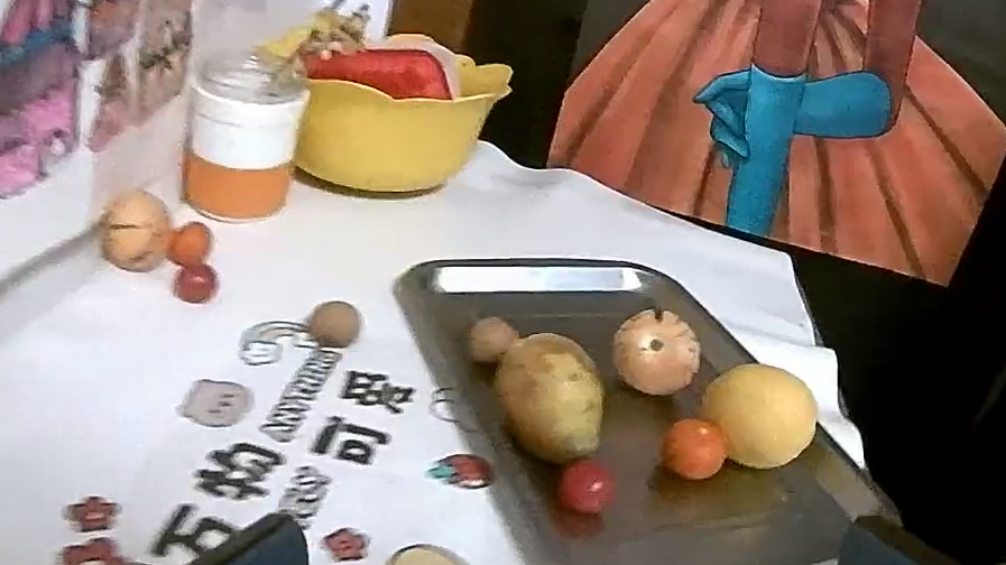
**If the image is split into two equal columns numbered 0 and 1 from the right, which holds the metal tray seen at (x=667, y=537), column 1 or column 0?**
Column 0.

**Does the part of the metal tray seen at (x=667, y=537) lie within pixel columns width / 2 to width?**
Yes.

